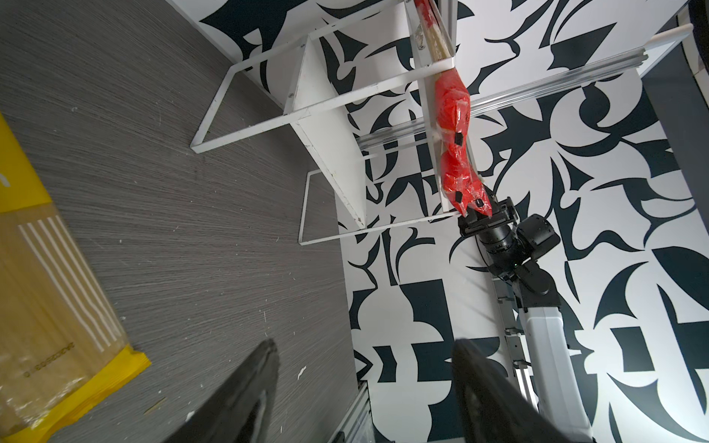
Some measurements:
Depth check: is pixel (x=613, y=128) in front of pixel (x=239, y=337) from the camera's point of view? True or false?
false
How far off is pixel (x=69, y=41) from whoever took this picture?
251 mm
Estimate the distance from the camera to pixel (x=292, y=29).
476 mm
Roughly how far is pixel (x=164, y=381) from pixel (x=239, y=337) in the actual scene?
106 mm
Work out how far pixel (x=164, y=381) is from the camera's viewpoint.
282 mm
Less than 700 mm from the camera: is that where pixel (x=290, y=424) is? True or false?
true
Depth estimate for pixel (x=275, y=419), please.
425 mm
Give the 3D distance separating pixel (x=290, y=424) and pixel (x=275, y=419).
46 mm
